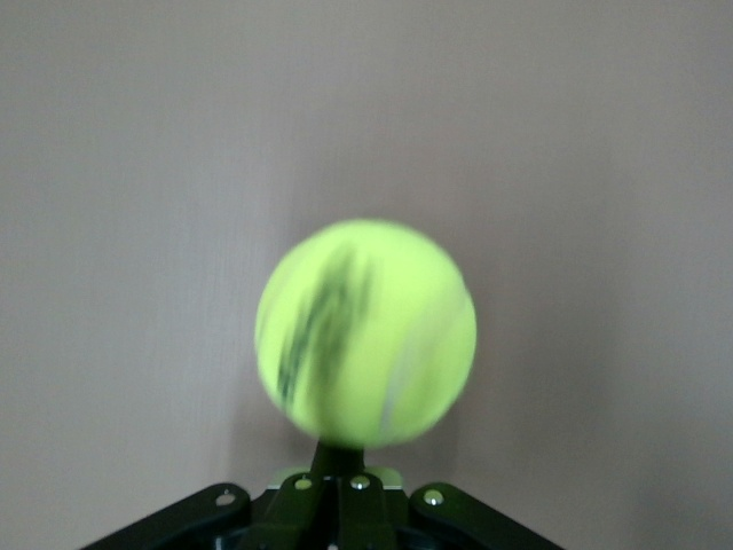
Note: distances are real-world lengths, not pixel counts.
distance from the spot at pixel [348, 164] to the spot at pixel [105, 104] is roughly 88 mm
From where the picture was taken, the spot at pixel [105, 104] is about 155 mm away.
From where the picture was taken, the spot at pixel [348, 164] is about 158 mm away.
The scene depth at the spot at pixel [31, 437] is 152 mm.
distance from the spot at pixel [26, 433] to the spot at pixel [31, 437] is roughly 2 mm
